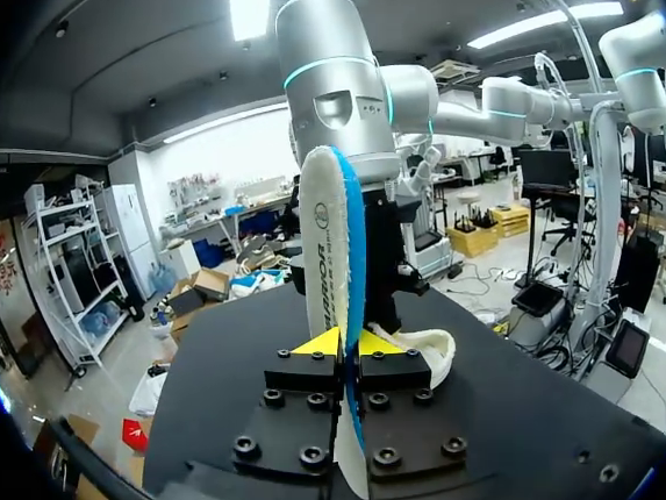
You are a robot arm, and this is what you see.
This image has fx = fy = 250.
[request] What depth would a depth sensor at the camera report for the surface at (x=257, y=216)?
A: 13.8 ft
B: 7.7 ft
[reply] A
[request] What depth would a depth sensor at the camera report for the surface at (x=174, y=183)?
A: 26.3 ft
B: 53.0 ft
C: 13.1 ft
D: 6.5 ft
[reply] C
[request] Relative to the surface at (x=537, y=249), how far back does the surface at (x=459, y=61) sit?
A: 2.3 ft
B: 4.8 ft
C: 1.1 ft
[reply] B
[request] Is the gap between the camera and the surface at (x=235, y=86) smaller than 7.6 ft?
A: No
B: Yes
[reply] A
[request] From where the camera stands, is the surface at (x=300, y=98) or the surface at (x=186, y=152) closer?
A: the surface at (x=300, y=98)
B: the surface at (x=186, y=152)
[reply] A
